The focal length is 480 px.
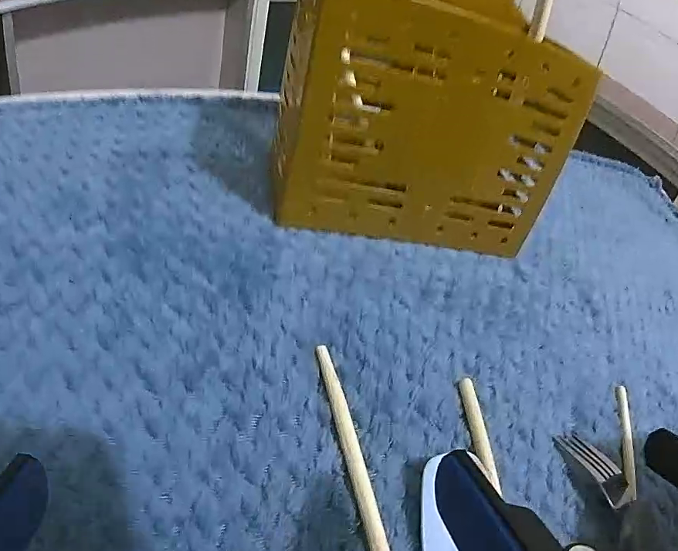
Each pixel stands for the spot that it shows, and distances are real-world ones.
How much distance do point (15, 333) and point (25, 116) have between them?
0.694 feet

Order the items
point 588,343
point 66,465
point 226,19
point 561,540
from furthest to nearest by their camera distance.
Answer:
point 226,19, point 588,343, point 561,540, point 66,465

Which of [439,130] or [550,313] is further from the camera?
[550,313]

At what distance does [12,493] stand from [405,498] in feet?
0.42

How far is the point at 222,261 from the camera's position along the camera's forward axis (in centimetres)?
21.6

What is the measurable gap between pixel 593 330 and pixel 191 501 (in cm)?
24.2

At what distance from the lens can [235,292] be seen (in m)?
0.20

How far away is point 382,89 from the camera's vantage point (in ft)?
0.67

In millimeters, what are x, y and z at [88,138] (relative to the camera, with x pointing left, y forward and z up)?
(158, 271, 94)

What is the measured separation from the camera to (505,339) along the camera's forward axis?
230mm

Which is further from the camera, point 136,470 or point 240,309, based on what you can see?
point 240,309

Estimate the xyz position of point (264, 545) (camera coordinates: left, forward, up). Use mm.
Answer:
(20, 130, -83)

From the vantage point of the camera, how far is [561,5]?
130.2cm

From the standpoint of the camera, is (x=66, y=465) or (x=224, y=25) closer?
(x=66, y=465)

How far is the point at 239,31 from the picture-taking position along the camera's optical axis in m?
1.10

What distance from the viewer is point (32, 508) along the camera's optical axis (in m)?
0.08

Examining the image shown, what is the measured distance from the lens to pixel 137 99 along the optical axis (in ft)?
1.05

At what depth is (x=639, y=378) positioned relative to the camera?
0.24 meters

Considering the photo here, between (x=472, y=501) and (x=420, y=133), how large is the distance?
0.17m

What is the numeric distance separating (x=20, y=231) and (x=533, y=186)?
0.27 meters

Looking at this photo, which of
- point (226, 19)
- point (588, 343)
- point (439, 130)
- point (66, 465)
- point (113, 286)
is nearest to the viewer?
point (66, 465)

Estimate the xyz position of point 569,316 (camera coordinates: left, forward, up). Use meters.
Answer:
(-0.140, 0.262, -0.020)

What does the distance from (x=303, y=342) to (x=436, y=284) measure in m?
0.09
